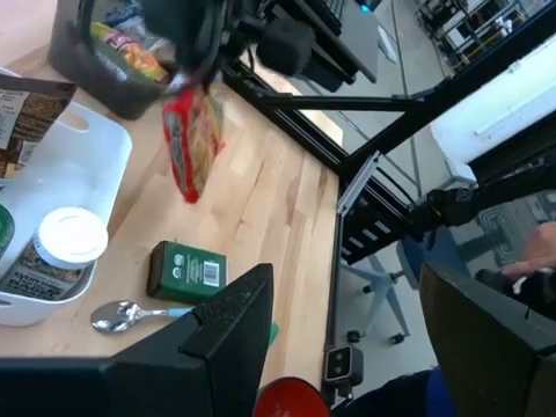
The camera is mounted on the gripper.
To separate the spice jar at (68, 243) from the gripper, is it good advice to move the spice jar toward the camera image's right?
no
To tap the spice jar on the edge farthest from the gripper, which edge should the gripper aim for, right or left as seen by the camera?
left
